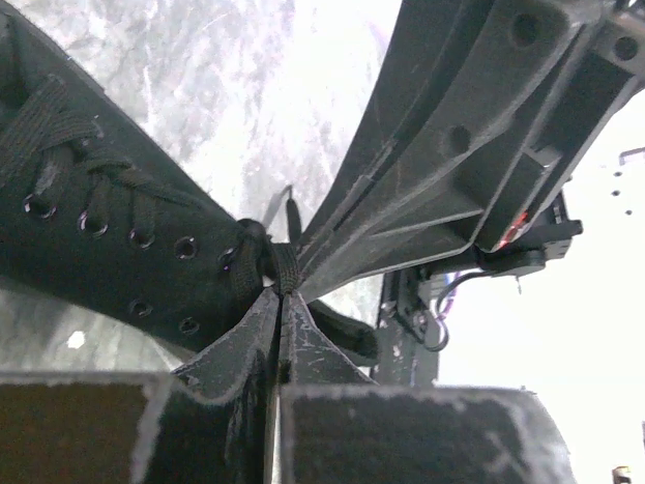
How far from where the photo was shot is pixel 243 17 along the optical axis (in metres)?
0.32

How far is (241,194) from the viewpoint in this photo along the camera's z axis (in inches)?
10.85

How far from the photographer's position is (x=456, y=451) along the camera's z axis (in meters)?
0.03

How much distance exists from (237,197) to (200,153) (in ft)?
0.12

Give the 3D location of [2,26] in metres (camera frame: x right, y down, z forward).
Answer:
(-0.099, -0.067, 0.133)

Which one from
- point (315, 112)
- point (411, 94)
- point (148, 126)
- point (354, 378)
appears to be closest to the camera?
point (354, 378)

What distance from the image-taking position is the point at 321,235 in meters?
0.15

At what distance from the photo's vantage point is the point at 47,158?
13.0 cm

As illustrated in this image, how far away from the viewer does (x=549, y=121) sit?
0.486 ft

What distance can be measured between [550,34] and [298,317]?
9.3 centimetres

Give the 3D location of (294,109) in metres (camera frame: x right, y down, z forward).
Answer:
(-0.022, -0.104, 0.350)

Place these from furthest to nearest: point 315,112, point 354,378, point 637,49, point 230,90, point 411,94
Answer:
point 315,112 → point 230,90 → point 411,94 → point 637,49 → point 354,378

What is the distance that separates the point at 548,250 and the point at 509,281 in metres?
0.54

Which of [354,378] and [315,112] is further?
[315,112]

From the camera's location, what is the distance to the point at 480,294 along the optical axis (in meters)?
0.69

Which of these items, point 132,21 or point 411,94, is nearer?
point 411,94

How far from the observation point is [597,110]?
0.452 feet

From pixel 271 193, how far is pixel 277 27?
0.15 m

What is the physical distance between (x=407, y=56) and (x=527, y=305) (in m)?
0.97

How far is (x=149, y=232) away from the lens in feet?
0.50

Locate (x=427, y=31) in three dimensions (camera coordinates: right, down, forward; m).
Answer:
(0.031, -0.062, 0.134)

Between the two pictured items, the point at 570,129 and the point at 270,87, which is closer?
the point at 570,129

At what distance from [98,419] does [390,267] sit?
15.2 centimetres
